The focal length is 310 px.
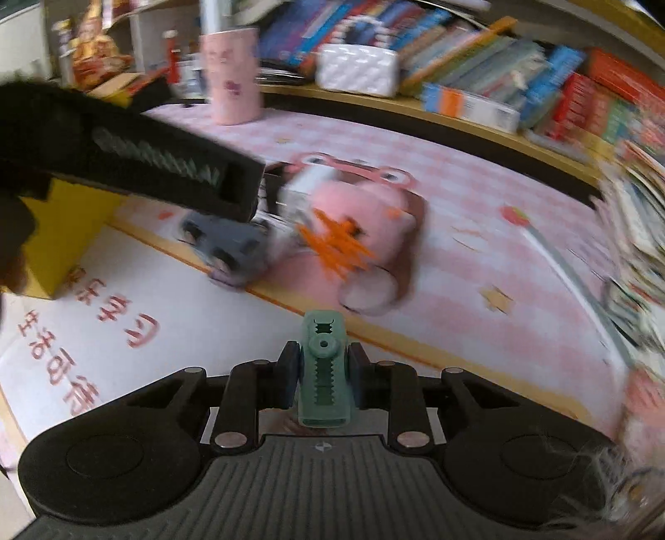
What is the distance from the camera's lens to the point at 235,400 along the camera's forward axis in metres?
0.072

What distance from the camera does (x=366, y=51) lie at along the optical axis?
1.336 feet

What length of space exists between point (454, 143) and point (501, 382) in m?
0.398

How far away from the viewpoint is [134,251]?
0.243 m

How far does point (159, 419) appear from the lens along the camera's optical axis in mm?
58

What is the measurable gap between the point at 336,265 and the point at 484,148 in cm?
37.5

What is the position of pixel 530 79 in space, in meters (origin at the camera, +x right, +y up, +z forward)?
(0.340, 0.321, 0.342)

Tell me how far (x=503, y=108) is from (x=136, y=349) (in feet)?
1.779

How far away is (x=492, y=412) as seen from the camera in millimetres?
61

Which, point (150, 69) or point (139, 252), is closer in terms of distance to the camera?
point (139, 252)

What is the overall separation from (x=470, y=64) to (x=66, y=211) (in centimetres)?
58.9

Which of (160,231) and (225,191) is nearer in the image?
(225,191)

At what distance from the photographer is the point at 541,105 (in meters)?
0.360

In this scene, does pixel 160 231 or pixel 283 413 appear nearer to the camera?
pixel 283 413

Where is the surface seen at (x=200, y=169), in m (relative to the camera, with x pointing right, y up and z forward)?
(-0.032, 0.028, 0.074)

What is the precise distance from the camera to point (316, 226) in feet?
0.655

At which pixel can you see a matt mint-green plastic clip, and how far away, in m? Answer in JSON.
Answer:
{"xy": [323, 374], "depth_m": 0.117}

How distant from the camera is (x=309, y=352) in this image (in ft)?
0.402
